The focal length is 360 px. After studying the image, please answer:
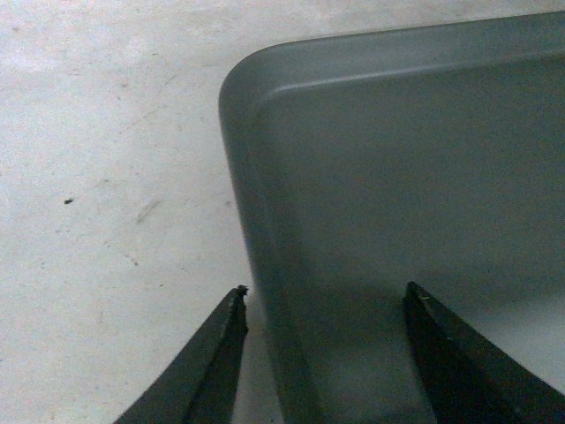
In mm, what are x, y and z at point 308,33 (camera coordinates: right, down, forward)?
(10, -93, 177)

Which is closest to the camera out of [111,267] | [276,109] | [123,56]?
[111,267]

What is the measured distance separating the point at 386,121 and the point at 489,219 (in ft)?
0.171

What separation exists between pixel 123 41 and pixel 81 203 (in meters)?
0.091

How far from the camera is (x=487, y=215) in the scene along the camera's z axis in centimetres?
11.8

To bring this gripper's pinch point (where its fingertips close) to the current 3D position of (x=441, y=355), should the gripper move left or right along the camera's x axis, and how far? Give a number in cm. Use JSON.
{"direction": "right", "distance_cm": 2.6}

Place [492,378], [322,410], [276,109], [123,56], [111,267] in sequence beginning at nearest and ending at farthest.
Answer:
[492,378] → [322,410] → [111,267] → [276,109] → [123,56]

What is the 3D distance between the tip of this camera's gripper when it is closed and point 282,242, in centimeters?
2.1

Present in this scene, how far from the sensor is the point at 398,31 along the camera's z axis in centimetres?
14.8

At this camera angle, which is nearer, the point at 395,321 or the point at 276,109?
the point at 395,321

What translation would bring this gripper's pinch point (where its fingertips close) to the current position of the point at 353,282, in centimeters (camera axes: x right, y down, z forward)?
(1.0, -0.4, 0.5)

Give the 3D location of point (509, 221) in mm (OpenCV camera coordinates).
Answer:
(73, 1, 117)

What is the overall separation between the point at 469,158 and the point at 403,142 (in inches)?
0.97

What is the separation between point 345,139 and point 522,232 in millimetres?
67

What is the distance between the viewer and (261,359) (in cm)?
9.3

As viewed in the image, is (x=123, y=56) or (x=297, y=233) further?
(x=123, y=56)

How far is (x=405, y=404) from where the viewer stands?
9.0 centimetres

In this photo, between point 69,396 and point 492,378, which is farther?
point 69,396

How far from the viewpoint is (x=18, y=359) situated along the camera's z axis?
95 millimetres

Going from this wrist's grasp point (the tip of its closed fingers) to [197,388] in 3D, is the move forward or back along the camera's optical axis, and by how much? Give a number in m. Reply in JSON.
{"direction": "back", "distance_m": 0.035}

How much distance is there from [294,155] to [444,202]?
2.12 inches

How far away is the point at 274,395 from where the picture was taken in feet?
0.293

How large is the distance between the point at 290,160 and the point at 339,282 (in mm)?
46

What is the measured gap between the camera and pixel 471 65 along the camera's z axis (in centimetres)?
15.8

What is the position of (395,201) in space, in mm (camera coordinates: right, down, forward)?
(36, -6, 119)

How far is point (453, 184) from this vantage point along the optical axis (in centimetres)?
12.5

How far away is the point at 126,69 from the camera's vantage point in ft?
0.516
